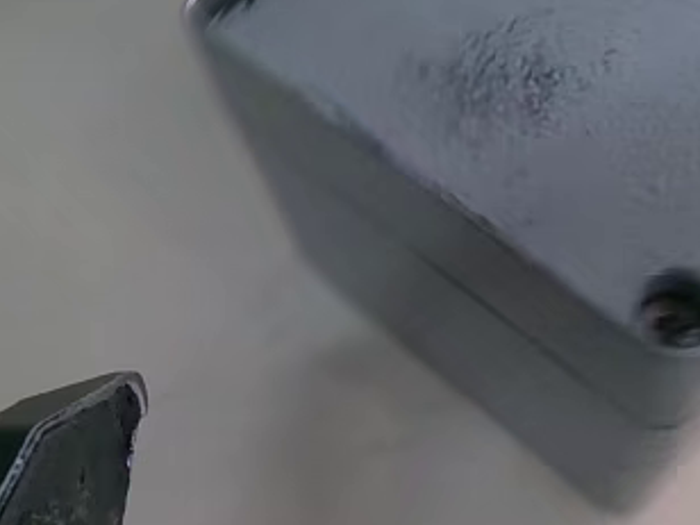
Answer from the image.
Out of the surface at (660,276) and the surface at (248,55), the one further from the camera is the surface at (248,55).
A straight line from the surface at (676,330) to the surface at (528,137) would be 25 millimeters long.
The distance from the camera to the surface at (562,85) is 94 millimeters.
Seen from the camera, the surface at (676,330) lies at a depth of 78 millimeters.
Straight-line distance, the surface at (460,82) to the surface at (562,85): 11 millimeters.
